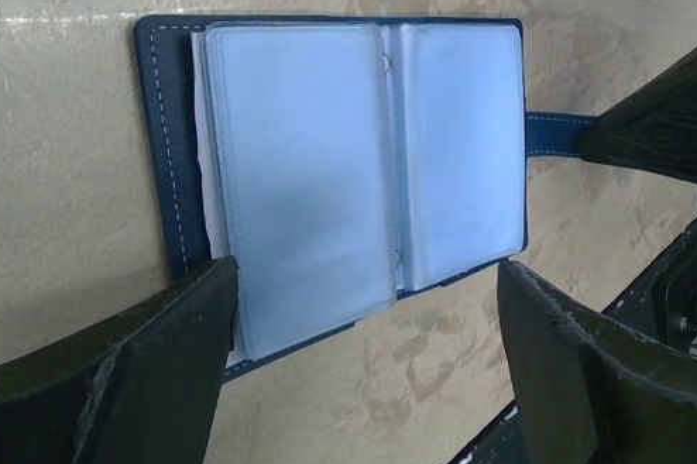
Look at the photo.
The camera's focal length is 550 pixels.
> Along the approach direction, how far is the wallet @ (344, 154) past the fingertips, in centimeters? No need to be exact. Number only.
4
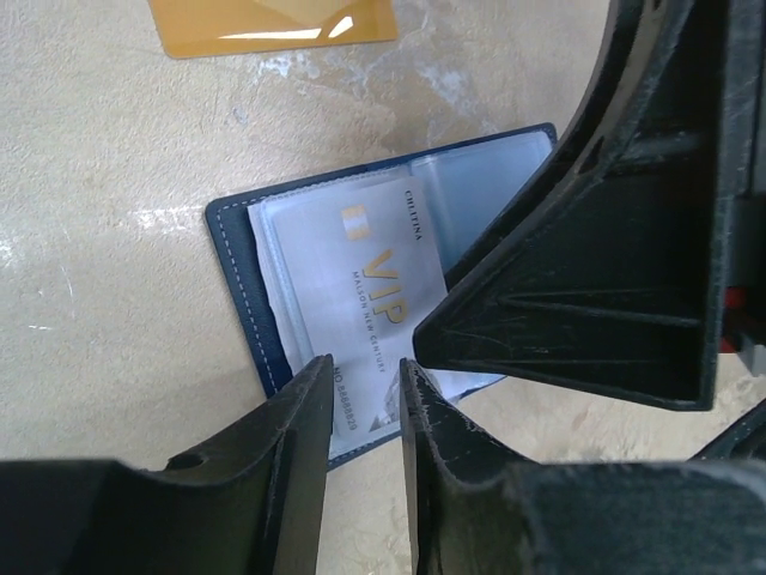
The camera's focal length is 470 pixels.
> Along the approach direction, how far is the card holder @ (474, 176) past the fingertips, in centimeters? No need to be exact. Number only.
8
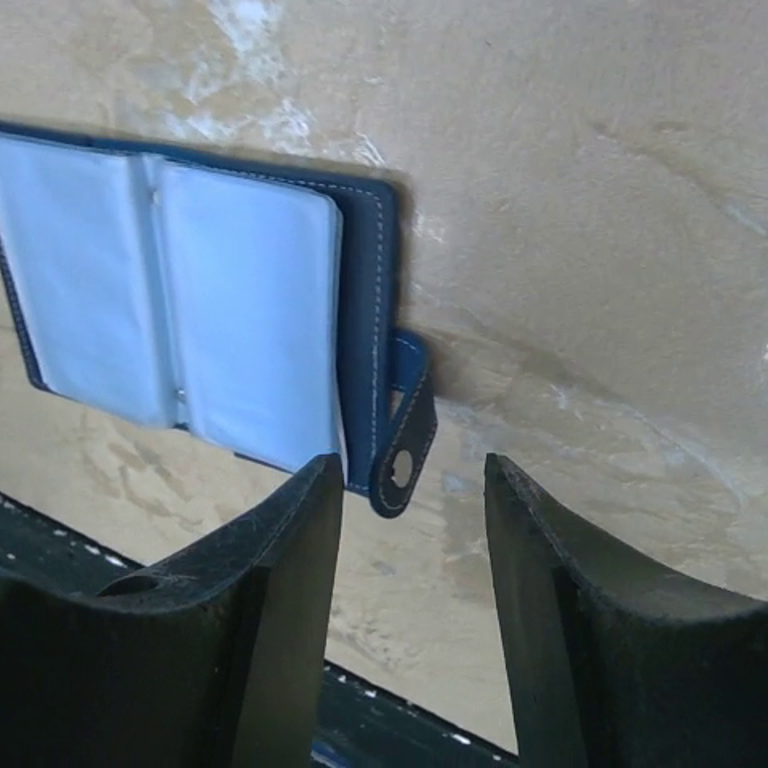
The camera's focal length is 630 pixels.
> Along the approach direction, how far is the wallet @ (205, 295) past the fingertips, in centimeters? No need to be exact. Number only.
6
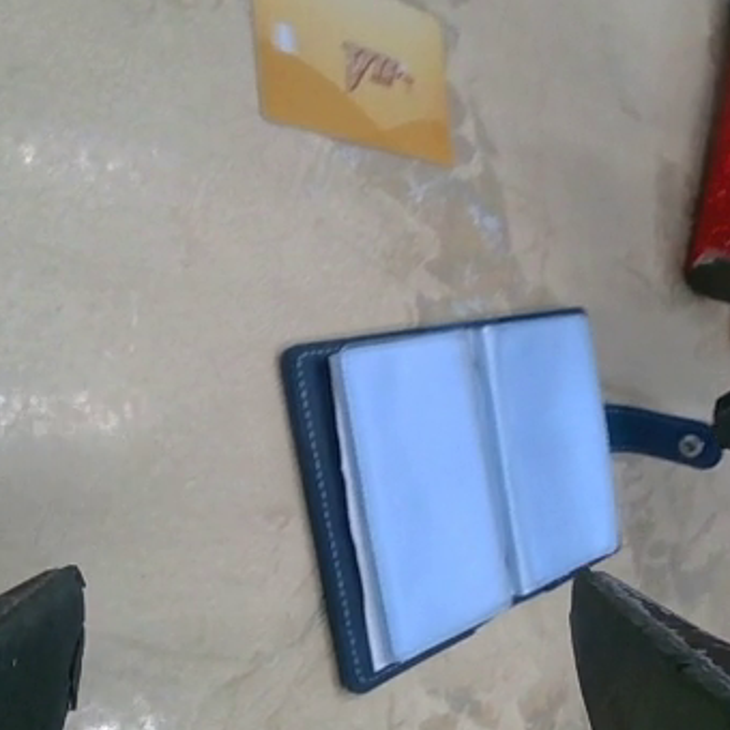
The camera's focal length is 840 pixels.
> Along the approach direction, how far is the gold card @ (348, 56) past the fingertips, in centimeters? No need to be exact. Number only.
19
